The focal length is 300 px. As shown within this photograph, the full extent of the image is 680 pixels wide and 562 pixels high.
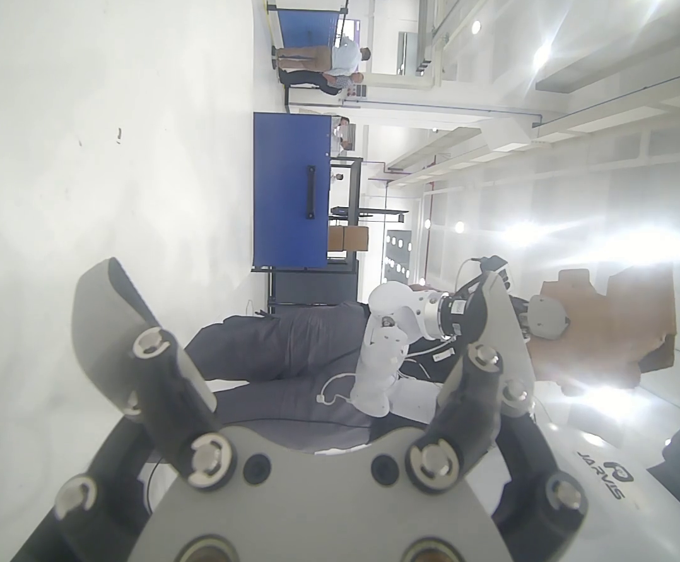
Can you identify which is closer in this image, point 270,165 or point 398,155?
point 270,165

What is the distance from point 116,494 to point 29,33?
20.0 cm

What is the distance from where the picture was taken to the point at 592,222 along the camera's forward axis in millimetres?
4095

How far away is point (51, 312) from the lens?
15.0 centimetres

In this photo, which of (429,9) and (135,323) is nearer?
(135,323)

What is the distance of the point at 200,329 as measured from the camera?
1.268 feet

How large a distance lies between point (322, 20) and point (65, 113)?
16.180ft

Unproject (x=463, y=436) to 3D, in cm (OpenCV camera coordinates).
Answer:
(2.8, 3.5, 7.1)

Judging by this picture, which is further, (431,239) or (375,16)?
(431,239)

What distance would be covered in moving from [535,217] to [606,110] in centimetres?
167.1

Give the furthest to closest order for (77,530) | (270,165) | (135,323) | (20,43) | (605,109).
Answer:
(605,109) > (270,165) > (20,43) > (135,323) > (77,530)

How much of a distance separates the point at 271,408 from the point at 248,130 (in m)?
0.769

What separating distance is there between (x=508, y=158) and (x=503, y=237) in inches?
55.34

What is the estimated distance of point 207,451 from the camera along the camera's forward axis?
0.060 meters

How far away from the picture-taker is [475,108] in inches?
191.14

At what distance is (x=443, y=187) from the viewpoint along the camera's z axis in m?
6.642

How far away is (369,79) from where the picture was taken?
4961 millimetres

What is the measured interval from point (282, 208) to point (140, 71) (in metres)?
0.540

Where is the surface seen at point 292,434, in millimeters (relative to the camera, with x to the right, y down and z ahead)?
(-139, 446, 897)

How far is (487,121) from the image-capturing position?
15.704 feet

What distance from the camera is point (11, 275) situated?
0.124 meters

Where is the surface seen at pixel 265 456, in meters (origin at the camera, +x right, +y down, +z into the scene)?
(-0.015, 0.037, 0.064)

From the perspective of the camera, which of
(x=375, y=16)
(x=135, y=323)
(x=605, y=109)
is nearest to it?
(x=135, y=323)
